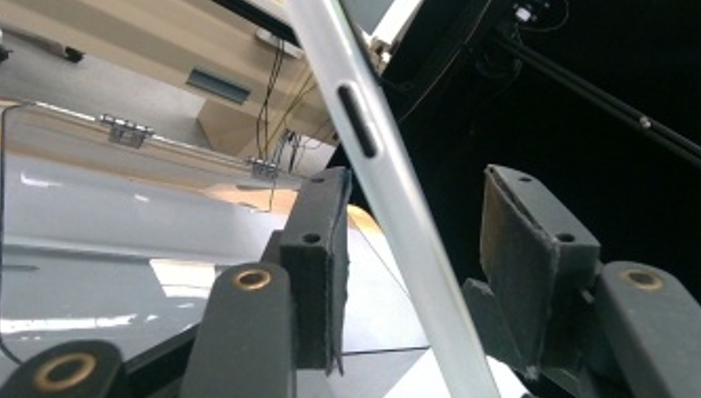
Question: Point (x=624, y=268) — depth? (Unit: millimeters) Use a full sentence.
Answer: In this image, the depth of point (x=624, y=268) is roughly 71 millimeters.

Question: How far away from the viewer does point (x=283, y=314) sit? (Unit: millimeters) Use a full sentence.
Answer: Point (x=283, y=314) appears at a camera distance of 63 millimeters.

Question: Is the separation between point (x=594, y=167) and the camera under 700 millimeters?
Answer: No

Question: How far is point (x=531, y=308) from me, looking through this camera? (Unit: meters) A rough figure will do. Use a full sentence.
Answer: Point (x=531, y=308) has a depth from the camera of 0.08 meters.

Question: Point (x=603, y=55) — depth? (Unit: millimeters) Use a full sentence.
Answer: Point (x=603, y=55) sits 1172 millimeters from the camera.

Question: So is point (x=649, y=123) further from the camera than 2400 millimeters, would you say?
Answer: No

